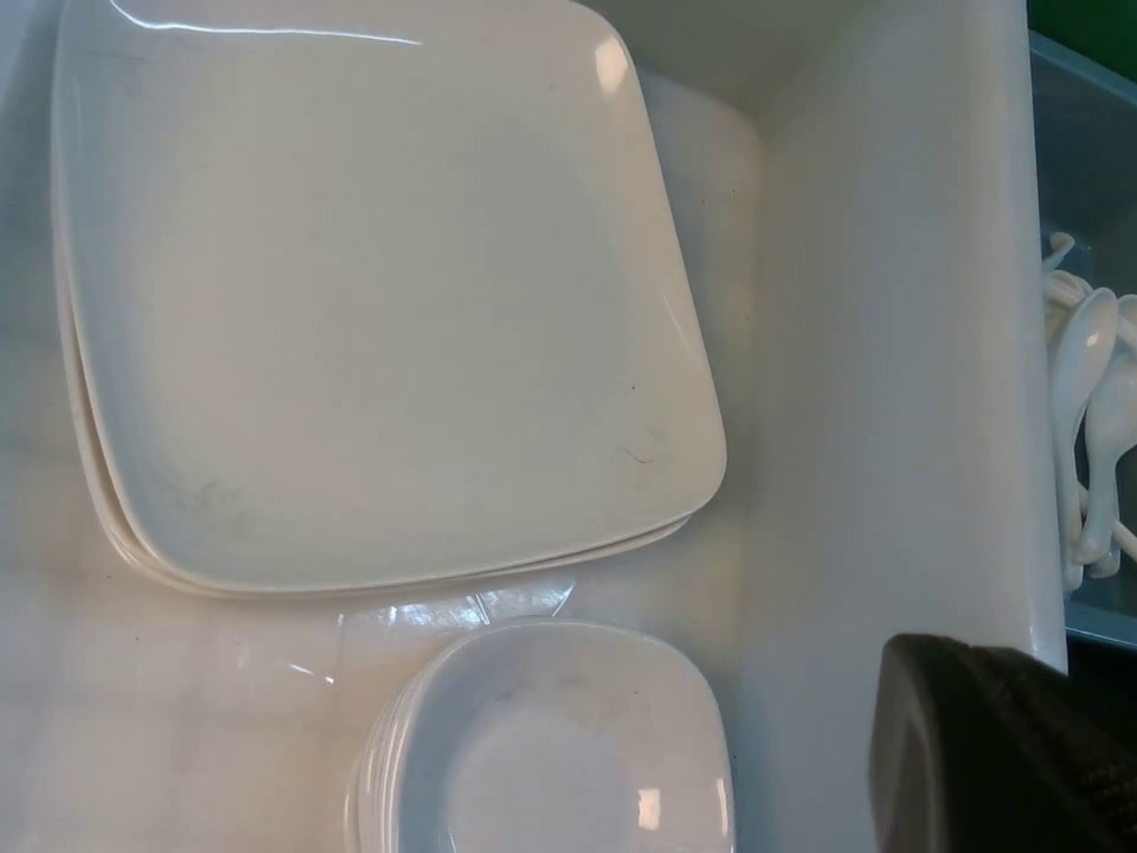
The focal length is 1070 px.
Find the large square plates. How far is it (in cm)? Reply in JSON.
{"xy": [381, 297], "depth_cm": 41.3}
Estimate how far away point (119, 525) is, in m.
0.335
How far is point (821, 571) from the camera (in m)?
0.438
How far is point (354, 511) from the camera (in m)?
0.380
